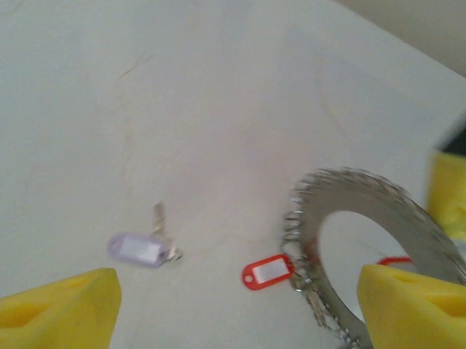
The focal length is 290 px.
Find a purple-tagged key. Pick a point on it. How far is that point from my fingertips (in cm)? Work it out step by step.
Where the fingertips would meet: at (238, 280), depth ≈ 9.4 cm
Purple-tagged key: at (132, 247), depth ≈ 24.0 cm
Forward = object depth − fingertip depth = 24.0 − 9.4 = 14.6 cm
Right of the fingertips ≈ -8.7 cm
Down from the fingertips ≈ 2.7 cm
Distance = √(forward² + right² + down²) = √(14.6² + (-8.7)² + 2.7²) = 17.2 cm
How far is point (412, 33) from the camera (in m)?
0.57
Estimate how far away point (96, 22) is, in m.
0.38
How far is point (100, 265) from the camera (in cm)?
22.7
